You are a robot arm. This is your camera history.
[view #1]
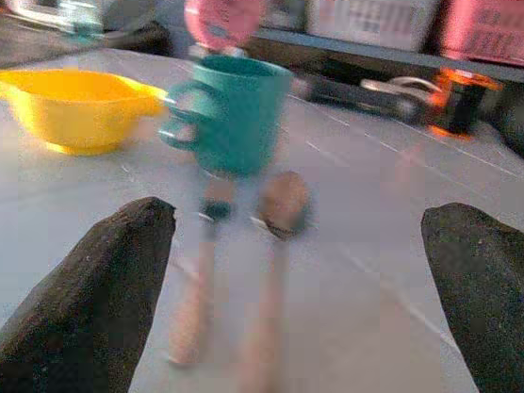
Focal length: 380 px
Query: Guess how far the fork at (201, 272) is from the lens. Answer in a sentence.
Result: It's 0.225 m away.
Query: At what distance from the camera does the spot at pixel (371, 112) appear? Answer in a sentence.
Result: I'd estimate 0.618 m.
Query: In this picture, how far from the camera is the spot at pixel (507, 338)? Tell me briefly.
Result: 0.069 m.
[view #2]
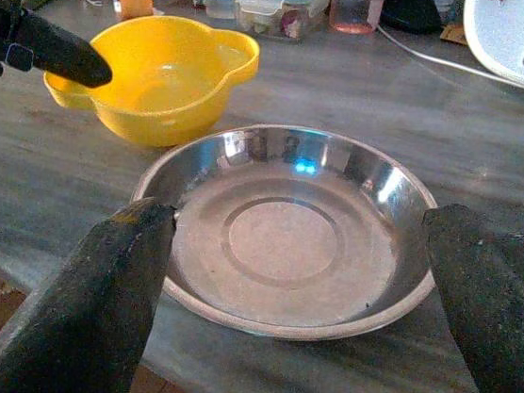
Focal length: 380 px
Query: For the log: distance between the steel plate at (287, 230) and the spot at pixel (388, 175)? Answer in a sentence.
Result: It comes to 0.069 m.
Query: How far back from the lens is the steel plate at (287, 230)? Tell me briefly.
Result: 0.222 m or so.
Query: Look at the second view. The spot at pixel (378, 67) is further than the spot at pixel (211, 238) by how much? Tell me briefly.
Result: Something like 0.238 m.
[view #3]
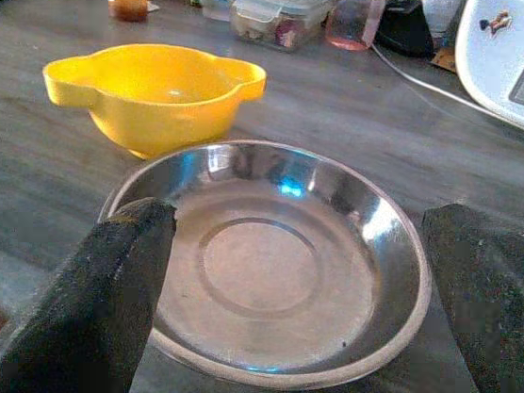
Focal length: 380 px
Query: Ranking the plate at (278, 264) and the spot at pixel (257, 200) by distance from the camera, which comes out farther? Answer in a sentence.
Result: The spot at pixel (257, 200) is the more distant one.
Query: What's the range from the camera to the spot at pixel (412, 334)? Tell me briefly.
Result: About 0.150 m.
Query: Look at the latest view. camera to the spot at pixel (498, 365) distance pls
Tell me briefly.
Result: Maybe 0.071 m.
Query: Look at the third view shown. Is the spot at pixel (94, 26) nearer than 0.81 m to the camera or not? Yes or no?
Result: Yes
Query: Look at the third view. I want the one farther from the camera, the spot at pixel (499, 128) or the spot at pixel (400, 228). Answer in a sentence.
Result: The more distant is the spot at pixel (499, 128).
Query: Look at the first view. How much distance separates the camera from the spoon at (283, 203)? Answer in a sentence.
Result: Its depth is about 0.281 m.
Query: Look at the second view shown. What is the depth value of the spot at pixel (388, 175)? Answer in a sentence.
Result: The camera is 0.227 m from the spot at pixel (388, 175).
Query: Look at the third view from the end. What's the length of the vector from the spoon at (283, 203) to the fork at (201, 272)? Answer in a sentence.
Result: It's about 0.086 m.
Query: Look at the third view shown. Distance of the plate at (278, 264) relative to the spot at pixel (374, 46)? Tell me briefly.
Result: Close to 0.486 m.
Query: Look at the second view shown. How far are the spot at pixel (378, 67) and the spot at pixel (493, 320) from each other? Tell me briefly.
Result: Somewhere around 0.431 m.
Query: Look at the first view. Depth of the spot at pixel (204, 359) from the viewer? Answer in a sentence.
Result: It's about 0.176 m away.
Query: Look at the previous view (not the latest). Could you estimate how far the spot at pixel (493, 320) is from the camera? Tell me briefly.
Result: 0.071 m, roughly.
